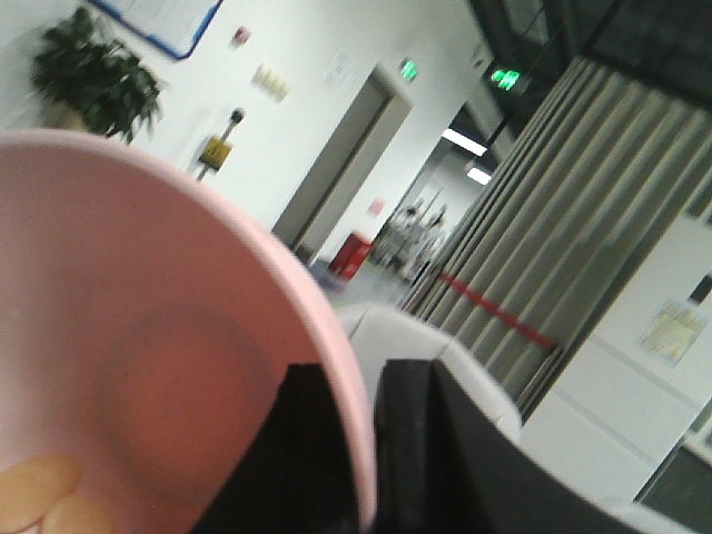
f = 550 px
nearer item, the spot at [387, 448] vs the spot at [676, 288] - The spot at [387, 448]
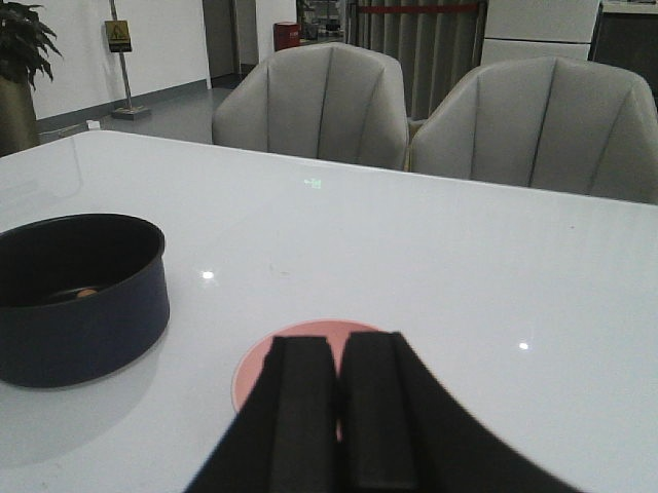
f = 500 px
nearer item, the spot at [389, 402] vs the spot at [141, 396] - The spot at [389, 402]
